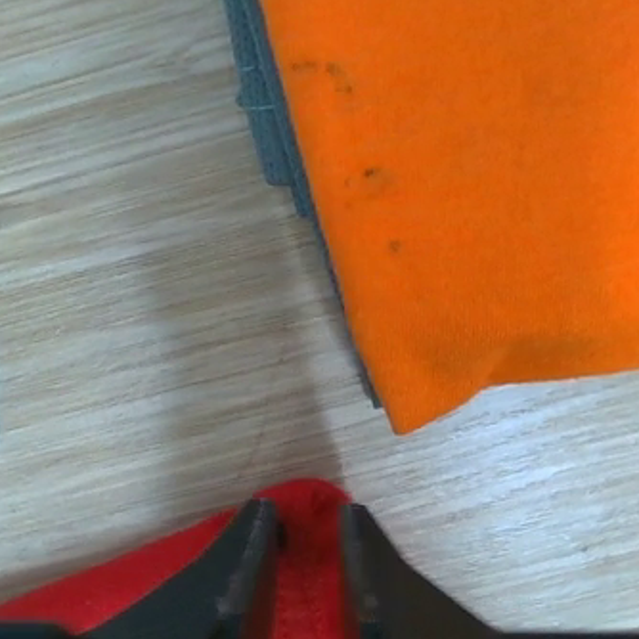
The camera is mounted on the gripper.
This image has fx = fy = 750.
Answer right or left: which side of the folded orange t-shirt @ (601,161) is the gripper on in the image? Left.
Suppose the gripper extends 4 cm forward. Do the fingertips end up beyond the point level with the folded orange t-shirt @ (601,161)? Yes.
